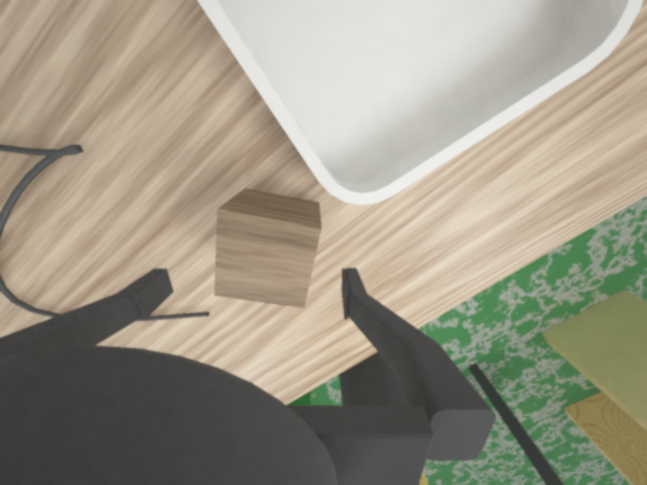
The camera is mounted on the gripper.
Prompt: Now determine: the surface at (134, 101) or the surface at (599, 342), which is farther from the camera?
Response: the surface at (599, 342)

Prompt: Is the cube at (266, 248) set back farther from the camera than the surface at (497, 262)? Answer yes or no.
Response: no

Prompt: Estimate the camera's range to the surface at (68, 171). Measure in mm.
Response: 159 mm

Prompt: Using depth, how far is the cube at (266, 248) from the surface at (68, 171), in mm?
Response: 150 mm

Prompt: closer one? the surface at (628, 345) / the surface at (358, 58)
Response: the surface at (358, 58)

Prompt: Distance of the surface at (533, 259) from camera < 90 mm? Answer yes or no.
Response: no

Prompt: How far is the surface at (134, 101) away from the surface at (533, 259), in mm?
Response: 310 mm

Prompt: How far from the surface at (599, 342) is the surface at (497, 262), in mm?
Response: 1683 mm

